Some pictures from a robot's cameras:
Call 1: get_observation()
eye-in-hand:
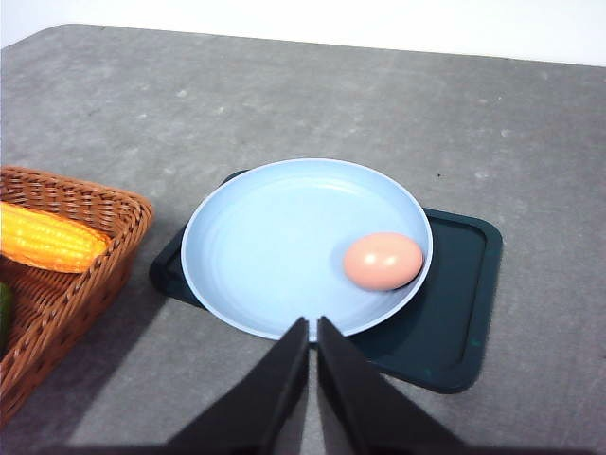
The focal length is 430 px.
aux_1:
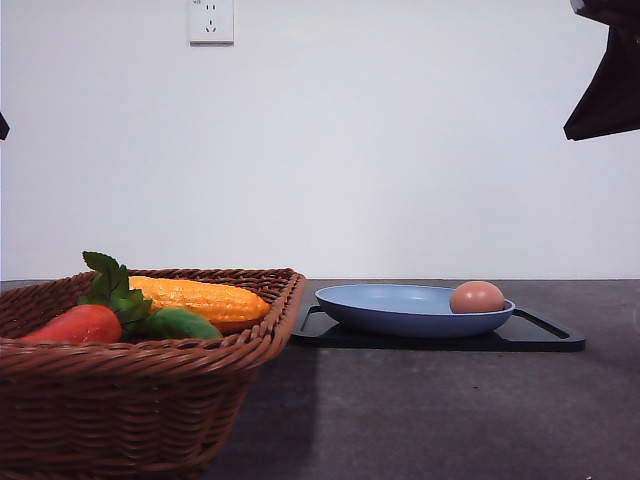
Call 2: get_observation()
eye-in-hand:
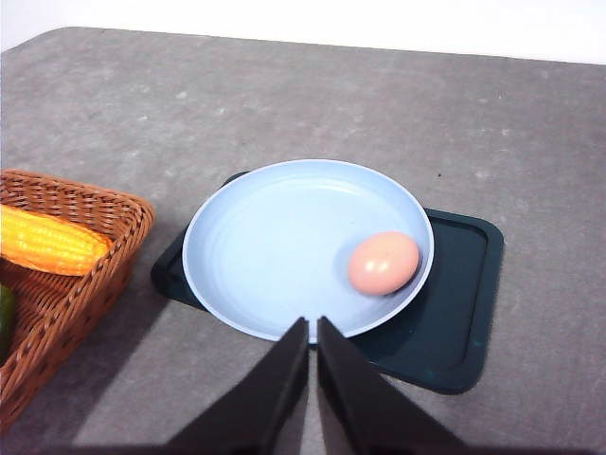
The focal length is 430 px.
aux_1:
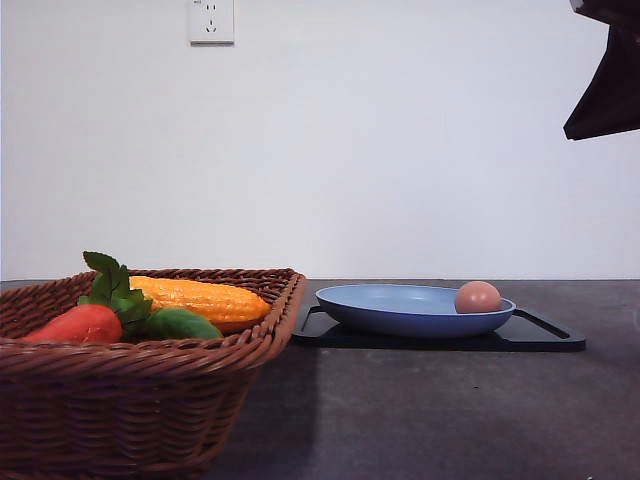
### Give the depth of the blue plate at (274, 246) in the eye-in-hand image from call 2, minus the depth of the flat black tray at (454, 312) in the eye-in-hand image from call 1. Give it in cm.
5.2 centimetres

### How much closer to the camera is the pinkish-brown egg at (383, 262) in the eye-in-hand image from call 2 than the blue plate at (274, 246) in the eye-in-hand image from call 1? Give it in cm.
6.4 centimetres

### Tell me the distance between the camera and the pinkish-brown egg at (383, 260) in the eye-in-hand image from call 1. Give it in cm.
around 30.2 centimetres

